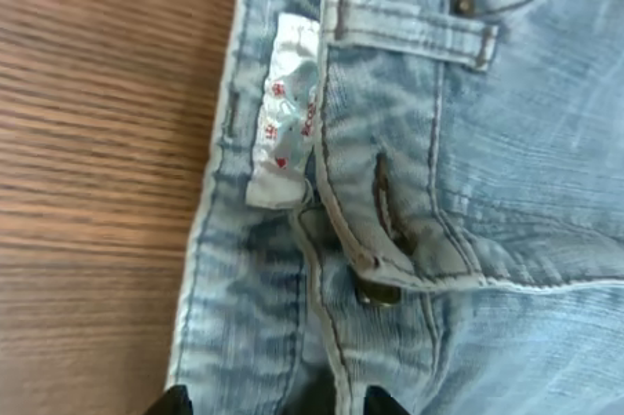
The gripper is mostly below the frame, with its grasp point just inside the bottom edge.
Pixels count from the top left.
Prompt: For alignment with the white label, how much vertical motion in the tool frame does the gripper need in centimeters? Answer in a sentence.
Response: The vertical component of the white label's offset from the gripper axis, in the wrist image, is 5.1cm up.

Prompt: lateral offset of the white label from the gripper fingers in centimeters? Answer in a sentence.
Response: Laterally, the white label lies away from the gripper tips by 0.3cm right.

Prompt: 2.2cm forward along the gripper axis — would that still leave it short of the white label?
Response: yes

